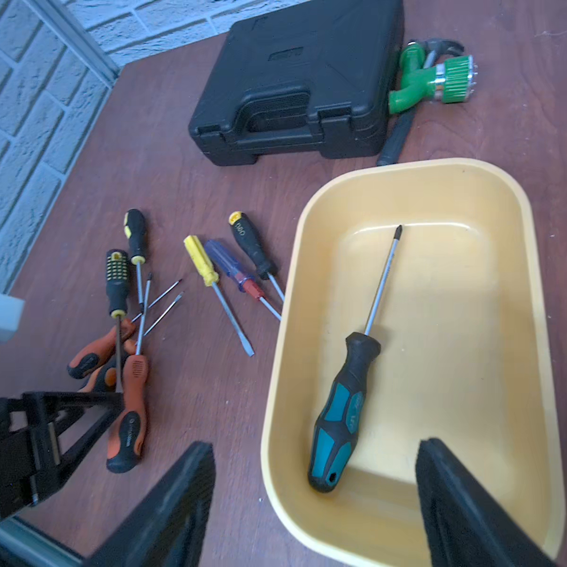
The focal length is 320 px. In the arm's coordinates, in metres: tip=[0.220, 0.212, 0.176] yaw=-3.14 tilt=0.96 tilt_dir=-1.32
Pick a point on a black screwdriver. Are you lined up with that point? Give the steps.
Black screwdriver: pixel (245, 233)
Where the gripper would land if lowered vertically: (394, 452)
Offset right in the picture ≈ -0.138 m
Offset up in the picture ≈ 0.196 m
Picture right, in the arm's axes = (cos(yaw), sin(yaw)) = (cos(-3.14), sin(-3.14)) = (-1.000, -0.002)
Picture up, in the arm's axes = (-sin(yaw), cos(yaw)) = (0.002, -1.000)
Move = offset right × picture right + offset up × picture up = -0.138 × (-1.000, -0.002) + 0.196 × (0.002, -1.000) = (0.138, -0.196) m
Goal = tip + move = (0.220, 0.212) + (0.138, -0.196) = (0.358, 0.016) m
Length of the move = √(0.138² + (-0.196)²) = 0.240 m
Lined up (within 0.02 m)? 0.240 ≥ 0.02, so no
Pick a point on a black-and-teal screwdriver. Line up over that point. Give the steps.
Black-and-teal screwdriver: pixel (340, 416)
Where the gripper would land if lowered vertically: (394, 452)
Offset right in the picture ≈ -0.033 m
Offset up in the picture ≈ 0.021 m
Picture right, in the arm's axes = (cos(yaw), sin(yaw)) = (cos(-3.14), sin(-3.14)) = (-1.000, -0.002)
Picture up, in the arm's axes = (-sin(yaw), cos(yaw)) = (0.002, -1.000)
Move = offset right × picture right + offset up × picture up = -0.033 × (-1.000, -0.002) + 0.021 × (0.002, -1.000) = (0.033, -0.021) m
Goal = tip + move = (0.220, 0.212) + (0.033, -0.021) = (0.253, 0.191) m
Length of the move = √(0.033² + (-0.021)²) = 0.039 m
Lined up before the move (within 0.02 m)? 0.039 ≥ 0.02, so no
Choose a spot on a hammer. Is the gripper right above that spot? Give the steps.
Hammer: pixel (438, 46)
Where the gripper would land if lowered vertically: (394, 452)
Offset right in the picture ≈ 0.090 m
Offset up in the picture ≈ 0.394 m
Picture right, in the arm's axes = (cos(yaw), sin(yaw)) = (cos(-3.14), sin(-3.14)) = (-1.000, -0.002)
Picture up, in the arm's axes = (-sin(yaw), cos(yaw)) = (0.002, -1.000)
Move = offset right × picture right + offset up × picture up = 0.090 × (-1.000, -0.002) + 0.394 × (0.002, -1.000) = (-0.089, -0.394) m
Goal = tip + move = (0.220, 0.212) + (-0.089, -0.394) = (0.131, -0.182) m
Length of the move = √((-0.089)² + (-0.394)²) = 0.404 m
Lined up (within 0.02 m)? 0.404 ≥ 0.02, so no
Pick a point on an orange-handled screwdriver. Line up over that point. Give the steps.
Orange-handled screwdriver: pixel (91, 357)
Where the gripper would land if lowered vertically: (394, 452)
Offset right in the picture ≈ -0.330 m
Offset up in the picture ≈ 0.086 m
Picture right, in the arm's axes = (cos(yaw), sin(yaw)) = (cos(-3.14), sin(-3.14)) = (-1.000, -0.002)
Picture up, in the arm's axes = (-sin(yaw), cos(yaw)) = (0.002, -1.000)
Move = offset right × picture right + offset up × picture up = -0.330 × (-1.000, -0.002) + 0.086 × (0.002, -1.000) = (0.330, -0.085) m
Goal = tip + move = (0.220, 0.212) + (0.330, -0.085) = (0.550, 0.127) m
Length of the move = √(0.330² + (-0.085)²) = 0.341 m
Lined up before the move (within 0.02 m)? 0.341 ≥ 0.02, so no
